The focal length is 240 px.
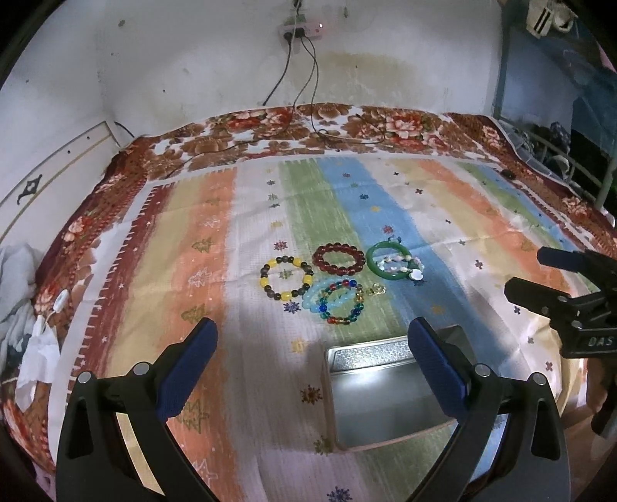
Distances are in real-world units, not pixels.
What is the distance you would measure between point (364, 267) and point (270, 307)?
0.493 ft

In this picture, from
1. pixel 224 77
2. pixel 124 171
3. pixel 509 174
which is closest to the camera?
pixel 124 171

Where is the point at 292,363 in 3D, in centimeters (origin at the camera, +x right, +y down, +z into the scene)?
(-2.2, 12.0, 24.4)

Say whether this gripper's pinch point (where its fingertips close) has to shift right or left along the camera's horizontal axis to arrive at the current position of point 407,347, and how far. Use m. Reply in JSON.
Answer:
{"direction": "right", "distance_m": 0.094}

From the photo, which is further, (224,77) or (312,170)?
(224,77)

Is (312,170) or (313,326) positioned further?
(312,170)

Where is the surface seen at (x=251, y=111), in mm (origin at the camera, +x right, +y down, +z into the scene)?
(-269, -634, 884)

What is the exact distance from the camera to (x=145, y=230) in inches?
16.63

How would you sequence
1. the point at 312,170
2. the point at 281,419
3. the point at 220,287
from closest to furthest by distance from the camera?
the point at 281,419, the point at 220,287, the point at 312,170

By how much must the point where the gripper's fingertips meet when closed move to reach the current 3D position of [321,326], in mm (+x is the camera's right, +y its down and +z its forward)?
(11, 52, 151)

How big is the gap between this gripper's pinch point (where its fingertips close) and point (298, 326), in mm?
159

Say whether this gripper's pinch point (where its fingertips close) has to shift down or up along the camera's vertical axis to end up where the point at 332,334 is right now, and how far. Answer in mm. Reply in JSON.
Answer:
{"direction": "down", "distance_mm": 61}

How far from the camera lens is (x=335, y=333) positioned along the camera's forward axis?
27.4 centimetres

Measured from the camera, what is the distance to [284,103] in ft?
2.96

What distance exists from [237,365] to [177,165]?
701mm

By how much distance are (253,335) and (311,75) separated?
1.04 metres

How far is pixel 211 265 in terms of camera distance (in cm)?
34.9

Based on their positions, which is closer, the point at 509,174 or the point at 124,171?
the point at 124,171

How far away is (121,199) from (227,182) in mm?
354

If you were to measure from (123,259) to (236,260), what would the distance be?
0.25 meters

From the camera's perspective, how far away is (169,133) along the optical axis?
819 millimetres

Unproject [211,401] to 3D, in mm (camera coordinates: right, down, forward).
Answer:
(-107, 154, 200)

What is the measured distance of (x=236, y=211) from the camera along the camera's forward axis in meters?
0.46

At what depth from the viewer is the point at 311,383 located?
0.23 metres

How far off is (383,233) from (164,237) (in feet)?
1.37

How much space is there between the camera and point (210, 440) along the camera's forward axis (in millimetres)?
166

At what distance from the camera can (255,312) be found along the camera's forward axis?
291mm
